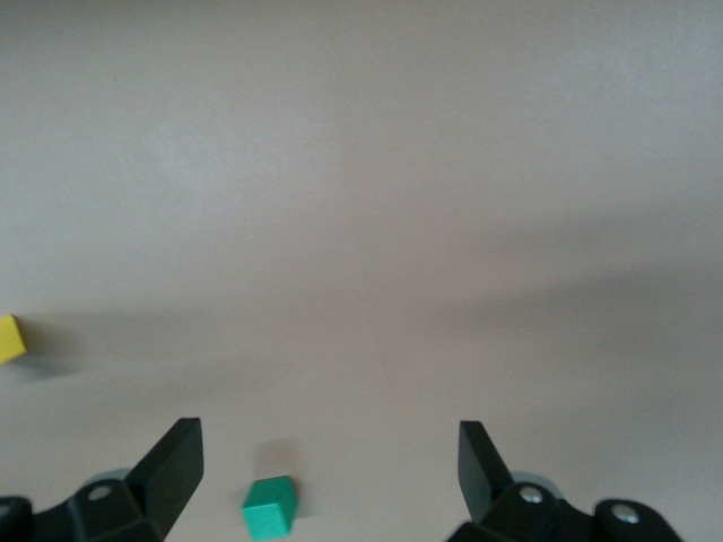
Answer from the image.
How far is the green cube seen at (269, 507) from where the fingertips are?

445 mm in a straight line.

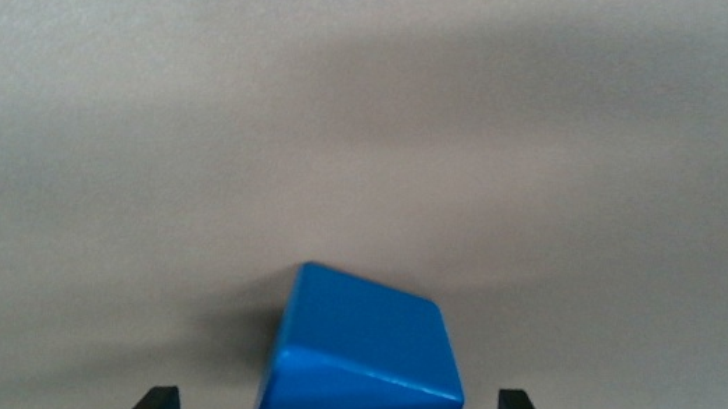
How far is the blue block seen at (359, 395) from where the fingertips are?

33 mm in a straight line.

